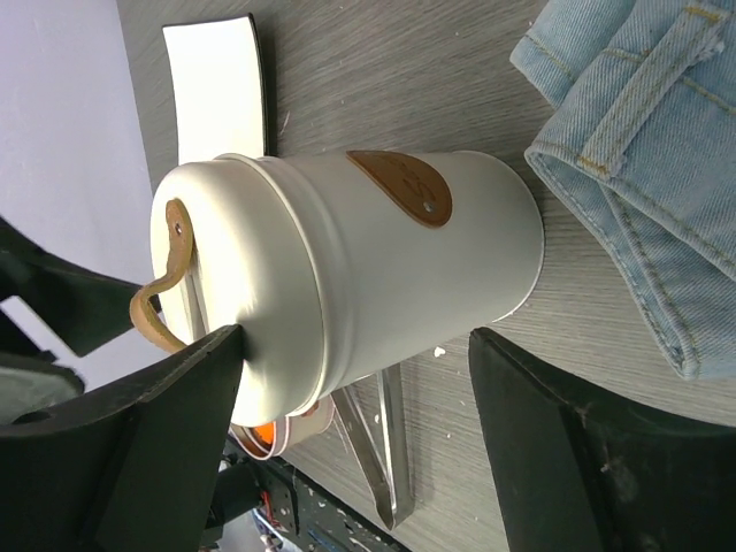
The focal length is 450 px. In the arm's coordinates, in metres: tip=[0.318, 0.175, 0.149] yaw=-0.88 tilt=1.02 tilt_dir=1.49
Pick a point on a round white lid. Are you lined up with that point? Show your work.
Round white lid: at (248, 278)
Going straight down, the gripper lands at: (557, 274)
Offset right in the image: about -0.020 m
Offset up in the image: about 0.020 m
Image right, in the arm's axes = (cos(yaw), sin(yaw)) = (cos(-0.88), sin(-0.88)) = (0.637, -0.771)
Image up, in the arm's axes = (-sin(yaw), cos(yaw)) = (0.771, 0.637)
Move = offset right * image right + offset up * image up = -0.020 * (0.637, -0.771) + 0.020 * (0.771, 0.637) = (0.003, 0.028) m
New position = tip + move = (0.318, 0.175) + (0.003, 0.028) = (0.321, 0.203) m
Distance to move = sqrt(0.003^2 + 0.028^2) = 0.028 m
Lined up (within 0.02 m)? 0.028 >= 0.02, so no
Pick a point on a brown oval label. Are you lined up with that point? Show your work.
Brown oval label: at (418, 189)
Going straight down, the gripper lands at: (557, 274)
Offset right in the image: about -0.025 m
Offset up in the image: about 0.045 m
Image right, in the arm's axes = (cos(yaw), sin(yaw)) = (cos(-0.88), sin(-0.88)) = (0.637, -0.771)
Image up, in the arm's axes = (-sin(yaw), cos(yaw)) = (0.771, 0.637)
Move = offset right * image right + offset up * image up = -0.025 * (0.637, -0.771) + 0.045 * (0.771, 0.637) = (0.019, 0.048) m
New position = tip + move = (0.318, 0.175) + (0.019, 0.048) = (0.337, 0.223) m
Distance to move = sqrt(0.019^2 + 0.048^2) = 0.052 m
Lined up (within 0.02 m)? 0.052 >= 0.02, so no
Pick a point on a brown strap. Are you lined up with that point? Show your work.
Brown strap: at (144, 316)
Going straight down, the gripper lands at: (557, 274)
Offset right in the image: about -0.059 m
Offset up in the image: about 0.002 m
Image right, in the arm's axes = (cos(yaw), sin(yaw)) = (cos(-0.88), sin(-0.88)) = (0.637, -0.771)
Image up, in the arm's axes = (-sin(yaw), cos(yaw)) = (0.771, 0.637)
Move = offset right * image right + offset up * image up = -0.059 * (0.637, -0.771) + 0.002 * (0.771, 0.637) = (-0.036, 0.047) m
New position = tip + move = (0.318, 0.175) + (-0.036, 0.047) = (0.282, 0.222) m
Distance to move = sqrt((-0.036)^2 + 0.047^2) = 0.059 m
Lined up (within 0.02 m)? 0.059 >= 0.02, so no
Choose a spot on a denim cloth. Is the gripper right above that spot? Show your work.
Denim cloth: at (635, 150)
Going straight down, the gripper lands at: (557, 274)
Offset right in the image: about 0.050 m
Offset up in the image: about 0.060 m
Image right, in the arm's axes = (cos(yaw), sin(yaw)) = (cos(-0.88), sin(-0.88)) = (0.637, -0.771)
Image up, in the arm's axes = (-sin(yaw), cos(yaw)) = (0.771, 0.637)
Move = offset right * image right + offset up * image up = 0.050 * (0.637, -0.771) + 0.060 * (0.771, 0.637) = (0.078, 0.000) m
New position = tip + move = (0.318, 0.175) + (0.078, 0.000) = (0.396, 0.175) m
Distance to move = sqrt(0.078^2 + 0.000^2) = 0.078 m
Lined up (within 0.02 m)? 0.078 >= 0.02, so no
